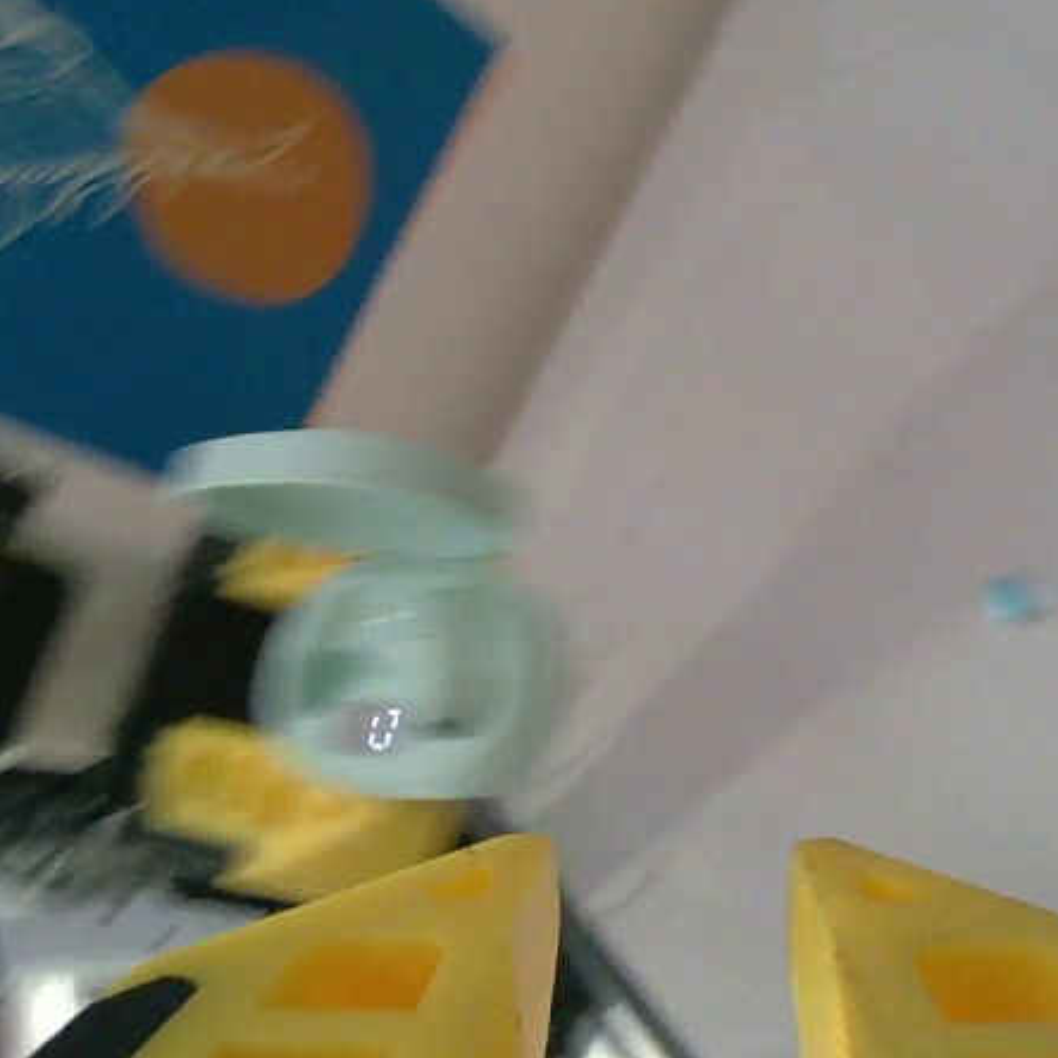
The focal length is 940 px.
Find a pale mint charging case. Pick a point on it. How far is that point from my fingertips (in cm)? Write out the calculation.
Where the fingertips would meet: at (673, 880), depth ~ 9.4 cm
Pale mint charging case: at (408, 682), depth ~ 14.7 cm
Ahead = object depth - fingertip depth = 14.7 - 9.4 = 5.3 cm
Right of the fingertips ~ -4.1 cm
Down from the fingertips ~ -1.2 cm
Total distance = sqrt(ahead**2 + right**2 + down**2) = sqrt(5.3**2 + (-4.1)**2 + (-1.2)**2) = 6.8 cm
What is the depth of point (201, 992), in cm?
6.2
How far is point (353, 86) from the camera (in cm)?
66.0
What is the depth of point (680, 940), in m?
0.47
